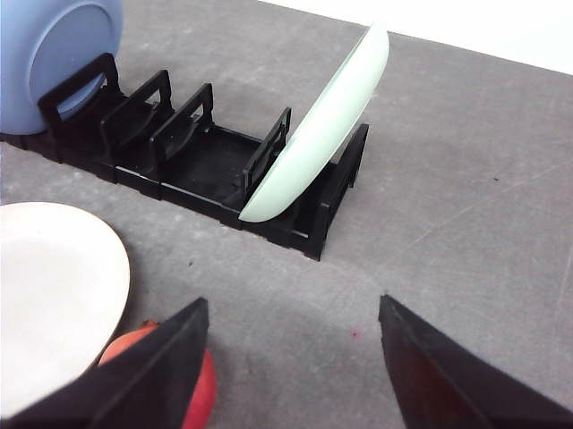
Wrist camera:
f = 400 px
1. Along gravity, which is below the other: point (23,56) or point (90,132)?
Point (90,132)
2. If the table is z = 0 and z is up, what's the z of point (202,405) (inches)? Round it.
2 inches
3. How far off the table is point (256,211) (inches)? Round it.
3 inches
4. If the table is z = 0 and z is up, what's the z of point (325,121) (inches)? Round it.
6 inches
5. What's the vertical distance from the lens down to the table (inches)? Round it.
13 inches
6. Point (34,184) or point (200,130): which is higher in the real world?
Point (200,130)
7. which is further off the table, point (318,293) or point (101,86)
Point (101,86)
